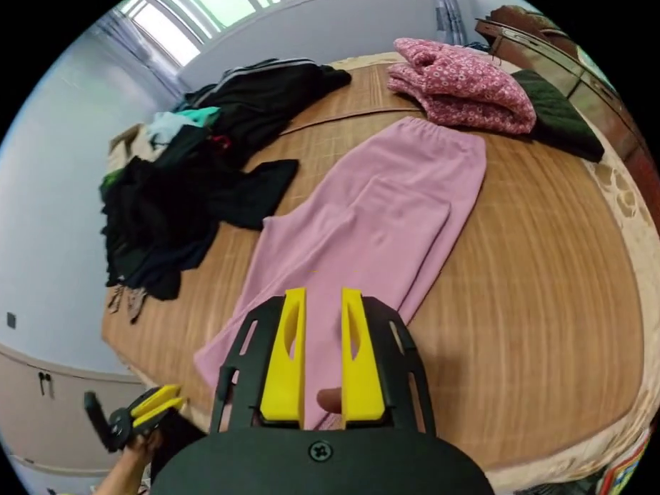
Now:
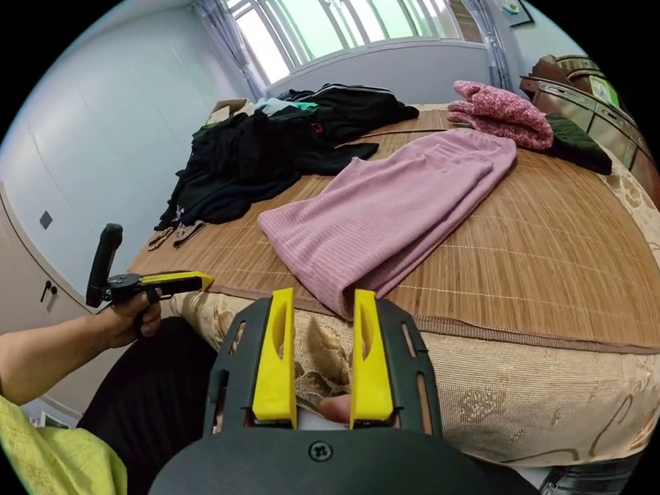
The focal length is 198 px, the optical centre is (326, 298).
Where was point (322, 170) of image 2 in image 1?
[239, 221]
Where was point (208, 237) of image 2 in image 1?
[156, 323]
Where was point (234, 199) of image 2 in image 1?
[162, 273]
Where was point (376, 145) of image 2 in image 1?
[295, 163]
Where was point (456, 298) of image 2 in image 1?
hidden
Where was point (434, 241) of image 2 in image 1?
hidden
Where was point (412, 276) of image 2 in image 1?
hidden
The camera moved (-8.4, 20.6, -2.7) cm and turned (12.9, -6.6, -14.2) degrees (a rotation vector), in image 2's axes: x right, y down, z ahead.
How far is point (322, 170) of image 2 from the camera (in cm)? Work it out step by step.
Same point in image 1: (239, 221)
Lens distortion: too large to triangulate
Estimated depth ~ 41.5 cm
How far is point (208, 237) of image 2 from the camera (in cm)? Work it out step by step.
Same point in image 1: (156, 323)
Lens distortion: too large to triangulate
Estimated depth ~ 44.0 cm
